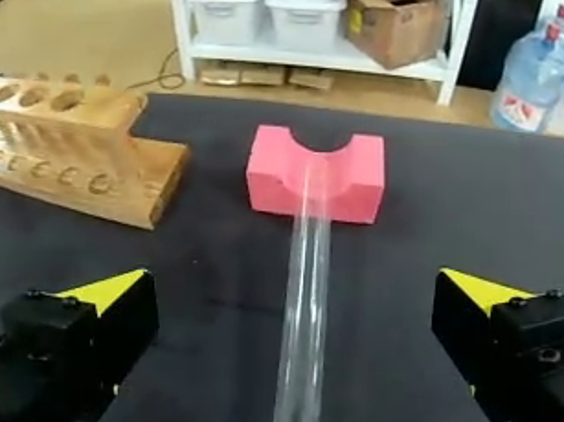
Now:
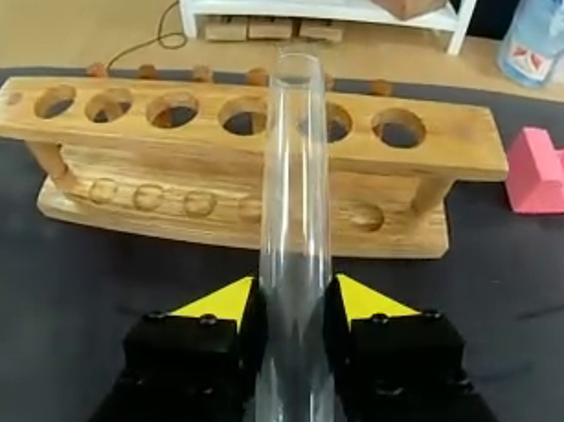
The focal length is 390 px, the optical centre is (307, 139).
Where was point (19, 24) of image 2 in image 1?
[39, 53]
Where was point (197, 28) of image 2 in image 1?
[195, 71]
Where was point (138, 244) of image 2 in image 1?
out of view
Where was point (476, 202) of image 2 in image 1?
[215, 193]
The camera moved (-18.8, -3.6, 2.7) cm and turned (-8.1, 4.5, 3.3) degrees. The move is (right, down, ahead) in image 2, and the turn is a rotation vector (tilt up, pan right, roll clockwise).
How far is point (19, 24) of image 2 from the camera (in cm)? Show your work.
Match in image 1: (39, 53)
Lens distortion: too large to triangulate
Estimated depth ≈ 167.5 cm
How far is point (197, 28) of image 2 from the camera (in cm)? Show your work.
Match in image 1: (195, 71)
Lens distortion: too large to triangulate
Estimated depth ≈ 158.2 cm
